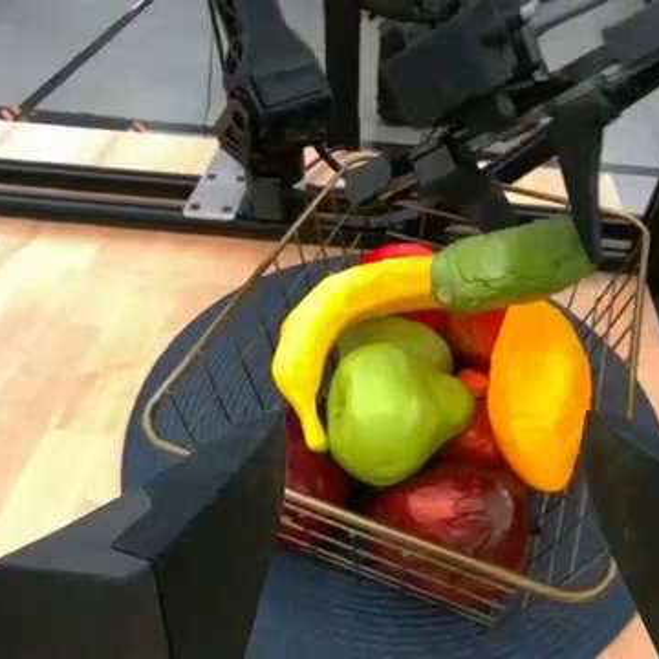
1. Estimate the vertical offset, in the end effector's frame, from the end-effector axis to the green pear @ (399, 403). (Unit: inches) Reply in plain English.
The up/down offset of the green pear @ (399, 403) from the tool axis, in the end effector's frame, is 3.2 inches down.
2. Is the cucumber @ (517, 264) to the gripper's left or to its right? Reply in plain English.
In the photo, the cucumber @ (517, 264) is found to the right of the gripper.
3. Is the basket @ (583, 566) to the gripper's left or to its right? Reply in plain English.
In the photo, the basket @ (583, 566) is found to the right of the gripper.
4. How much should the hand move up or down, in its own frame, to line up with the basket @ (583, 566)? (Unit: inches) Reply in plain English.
In gripper coordinates, the vertical correction needed to align with the basket @ (583, 566) is 7.8 inches down.
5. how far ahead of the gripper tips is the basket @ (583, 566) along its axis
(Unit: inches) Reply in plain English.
Only counting the approach direction, the basket @ (583, 566) is forward of the fingertip plane by 7.6 inches.
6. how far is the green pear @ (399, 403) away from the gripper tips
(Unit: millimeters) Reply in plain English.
Measured at the fingertips, my distance to the green pear @ (399, 403) is 193 millimeters.
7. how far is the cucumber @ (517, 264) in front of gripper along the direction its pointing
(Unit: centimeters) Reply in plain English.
Along the tool axis, the cucumber @ (517, 264) sits beyond the tool tip by 19.2 centimeters.
